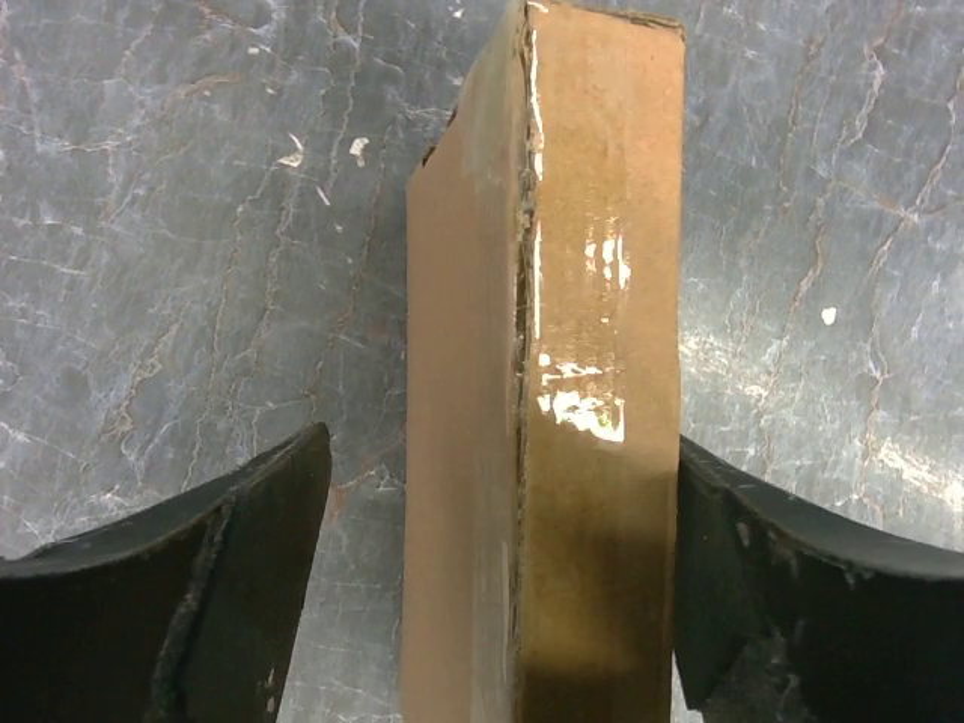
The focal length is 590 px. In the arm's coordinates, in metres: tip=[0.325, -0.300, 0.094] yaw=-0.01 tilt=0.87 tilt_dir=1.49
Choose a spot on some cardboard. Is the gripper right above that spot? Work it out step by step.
Cardboard: pixel (539, 512)
Spot straight below the gripper: (481, 440)
Error right in the picture ≈ 0.007 m
Error up in the picture ≈ -0.006 m
Picture right, in the arm's axes = (cos(yaw), sin(yaw)) = (cos(-0.01), sin(-0.01)) = (1.000, -0.010)
Picture up, in the arm's axes = (-sin(yaw), cos(yaw)) = (0.010, 1.000)
Move = error right × picture right + error up × picture up = 0.007 × (1.000, -0.010) + (-0.006) × (0.010, 1.000) = (0.007, -0.006) m
New position = tip + move = (0.325, -0.300) + (0.007, -0.006) = (0.332, -0.306) m
Distance to move = √(0.007² + (-0.006)²) = 0.009 m
Lined up (within 0.02 m)? 0.009 < 0.02, so yes
